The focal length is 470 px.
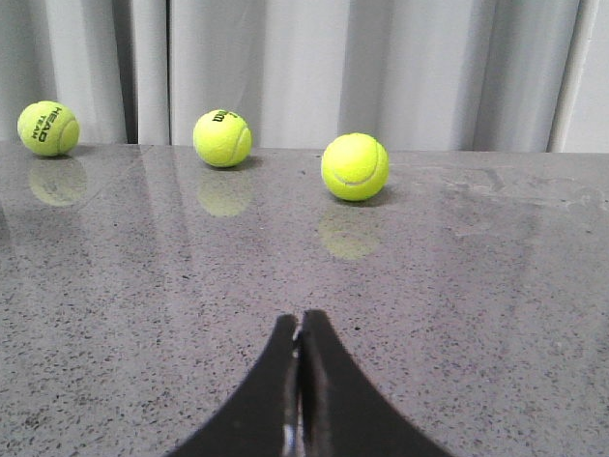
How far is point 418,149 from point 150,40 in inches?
15.17

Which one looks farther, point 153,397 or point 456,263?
point 456,263

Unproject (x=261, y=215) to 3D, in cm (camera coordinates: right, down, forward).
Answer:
(-3.9, -1.1, 43.3)

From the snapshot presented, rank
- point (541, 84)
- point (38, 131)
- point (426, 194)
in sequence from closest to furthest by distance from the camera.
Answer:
point (426, 194), point (38, 131), point (541, 84)

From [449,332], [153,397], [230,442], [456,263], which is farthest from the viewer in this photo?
[456,263]

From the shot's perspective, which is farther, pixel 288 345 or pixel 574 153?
pixel 574 153

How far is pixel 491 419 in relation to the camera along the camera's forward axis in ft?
0.730

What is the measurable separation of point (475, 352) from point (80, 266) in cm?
26.7

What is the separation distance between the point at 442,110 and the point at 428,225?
0.941 feet

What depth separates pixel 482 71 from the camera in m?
0.637

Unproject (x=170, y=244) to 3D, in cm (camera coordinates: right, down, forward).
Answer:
(-10.5, 1.3, 37.5)

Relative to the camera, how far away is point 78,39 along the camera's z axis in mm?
594

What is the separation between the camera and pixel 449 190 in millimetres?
513

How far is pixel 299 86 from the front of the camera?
0.641 metres

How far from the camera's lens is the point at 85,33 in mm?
590

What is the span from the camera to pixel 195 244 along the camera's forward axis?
37.6cm

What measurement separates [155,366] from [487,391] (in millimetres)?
167

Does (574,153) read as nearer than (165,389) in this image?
No

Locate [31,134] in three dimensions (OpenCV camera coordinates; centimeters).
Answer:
(-31.5, -10.8, 54.9)

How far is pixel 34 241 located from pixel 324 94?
1.320 ft

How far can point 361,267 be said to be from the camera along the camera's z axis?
35.1cm

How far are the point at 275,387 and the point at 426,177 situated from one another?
1.649 ft

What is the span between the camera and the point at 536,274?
0.348m
